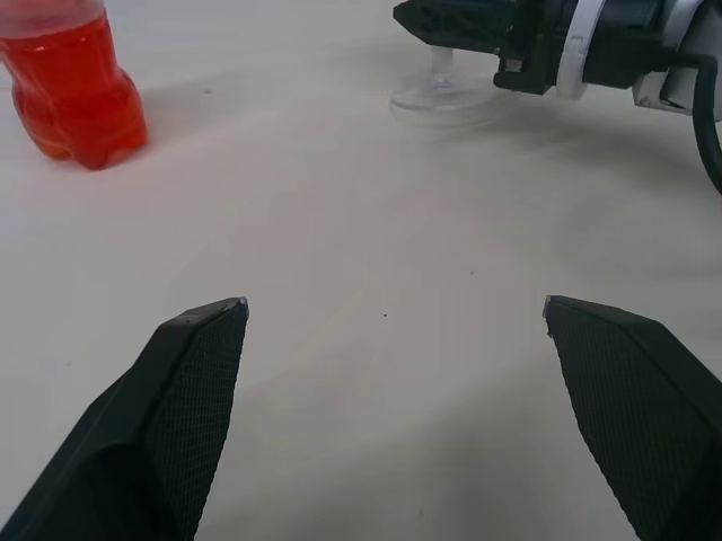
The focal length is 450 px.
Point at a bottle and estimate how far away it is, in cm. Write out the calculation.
Position in the image: (79, 107)
Edges: (13, 98), (115, 59)
Apparent span = sqrt((115 - 13)^2 + (98 - 59)^2) = 109 px
Physical span ≈ 5.1 cm
Depth = focal length * physical span / apparent span = 450 * 5.1 / 109 = 21.1 cm
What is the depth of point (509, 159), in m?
0.246
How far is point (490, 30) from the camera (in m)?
0.219
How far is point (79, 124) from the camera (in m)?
0.217
